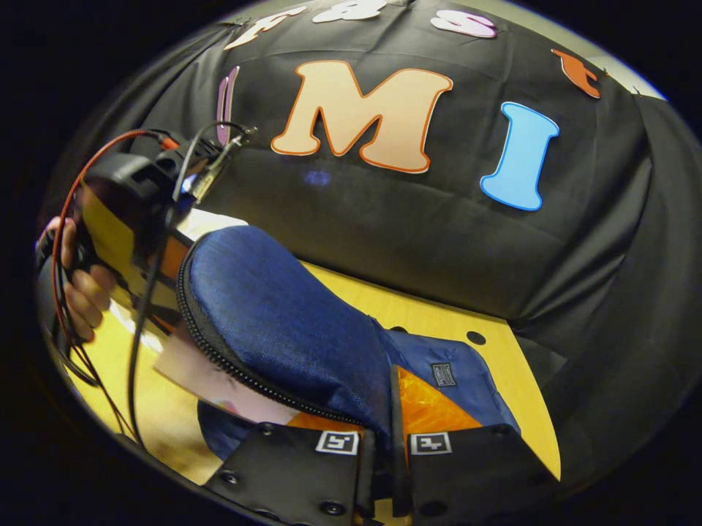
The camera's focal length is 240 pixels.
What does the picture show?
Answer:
A wide-angle view shows a dark gripper at a blue zippered pouch on a yellow table, with colorful letters on a black cloth behind it.
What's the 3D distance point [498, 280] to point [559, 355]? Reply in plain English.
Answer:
Roughly 453 millimetres in a straight line.
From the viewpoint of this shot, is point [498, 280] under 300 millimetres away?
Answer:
Nope
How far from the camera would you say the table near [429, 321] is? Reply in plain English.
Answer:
Roughly 505 millimetres.
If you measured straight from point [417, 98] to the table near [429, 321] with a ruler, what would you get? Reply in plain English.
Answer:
Roughly 562 millimetres.
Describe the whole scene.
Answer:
A blue zippered pouch with orange lining sits at the gripper's black jaws, which carry small black-and-white markers. Behind the yellow table hangs a black cloth decorated with large colorful letters, including an M and an I. On the left, a hand is visible next to a dark device with red and black cables.
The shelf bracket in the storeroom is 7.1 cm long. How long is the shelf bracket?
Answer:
The shelf bracket is 7.1 cm long.
